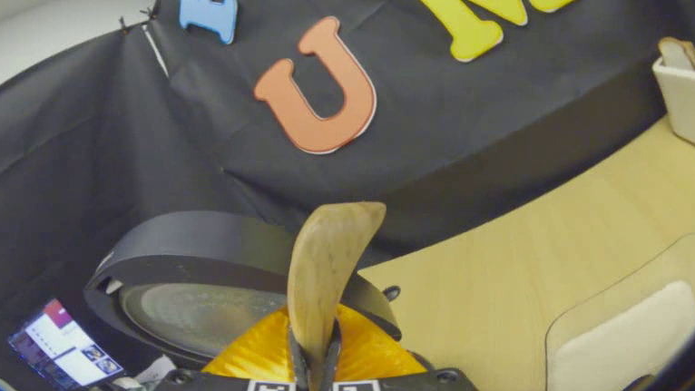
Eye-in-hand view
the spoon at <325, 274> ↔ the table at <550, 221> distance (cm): 52.7
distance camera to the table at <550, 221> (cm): 45.7
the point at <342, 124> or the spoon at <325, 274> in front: spoon at <325, 274>
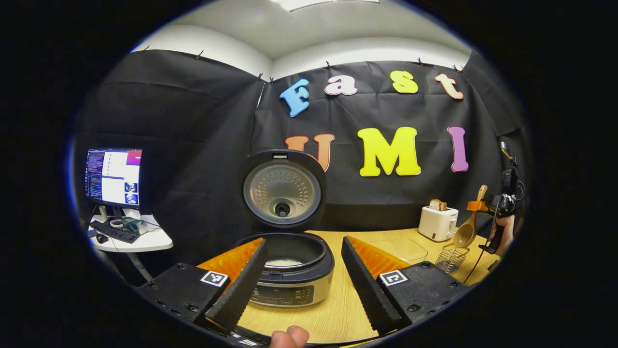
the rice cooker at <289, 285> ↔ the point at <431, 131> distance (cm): 89.5
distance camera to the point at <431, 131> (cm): 57.0
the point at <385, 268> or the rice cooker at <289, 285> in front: point at <385, 268>
